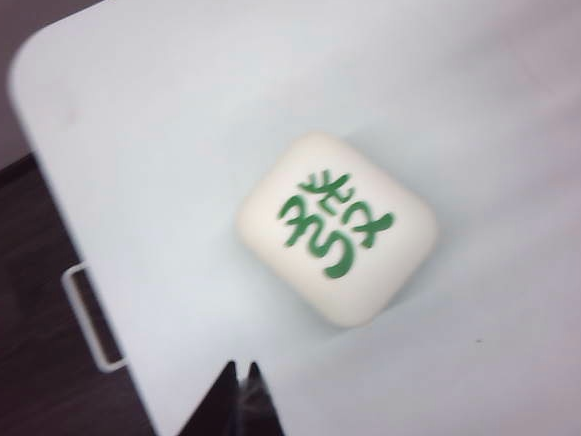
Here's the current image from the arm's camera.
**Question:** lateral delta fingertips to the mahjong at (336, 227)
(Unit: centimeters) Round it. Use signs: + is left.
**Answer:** -4

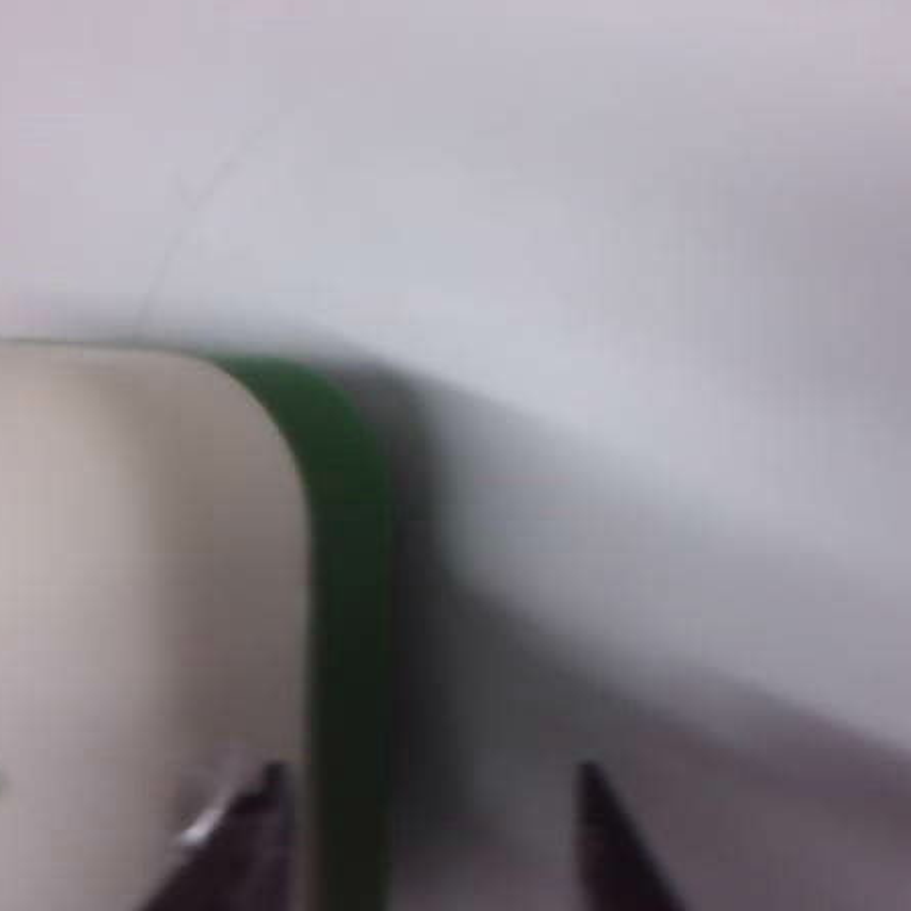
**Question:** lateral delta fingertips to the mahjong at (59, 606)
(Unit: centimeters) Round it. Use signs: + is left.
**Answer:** +4

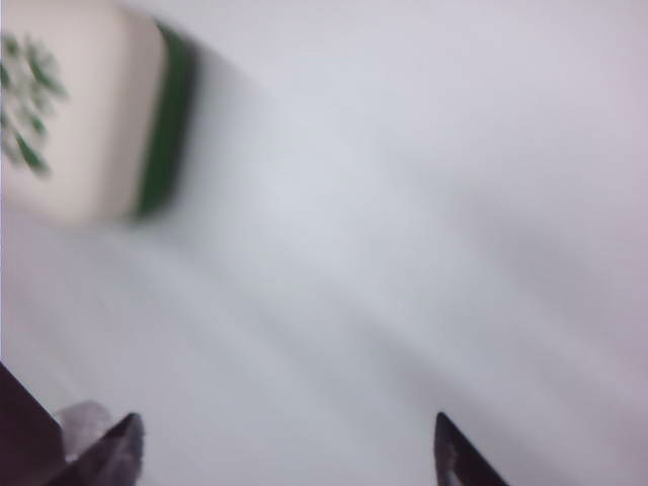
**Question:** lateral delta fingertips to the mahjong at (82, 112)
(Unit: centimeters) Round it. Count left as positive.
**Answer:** +9

